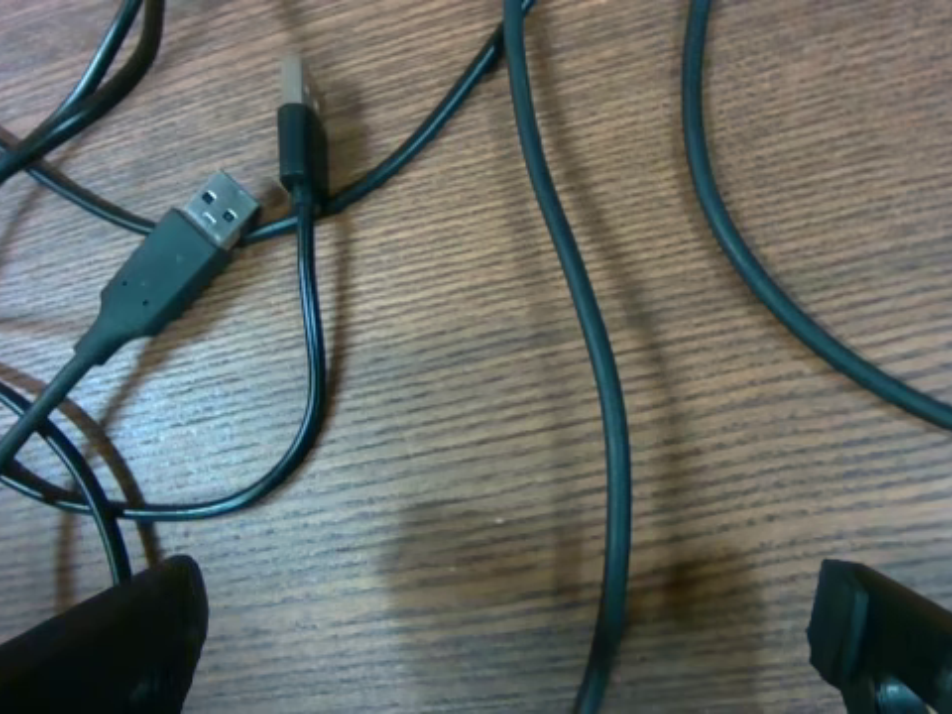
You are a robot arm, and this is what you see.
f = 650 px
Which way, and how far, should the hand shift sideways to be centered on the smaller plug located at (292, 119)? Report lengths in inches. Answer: 1.8 inches left
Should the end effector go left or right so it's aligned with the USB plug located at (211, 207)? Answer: left
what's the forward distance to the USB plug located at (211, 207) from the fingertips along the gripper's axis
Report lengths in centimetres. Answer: 6.4 centimetres
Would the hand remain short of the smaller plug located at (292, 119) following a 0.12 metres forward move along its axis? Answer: no
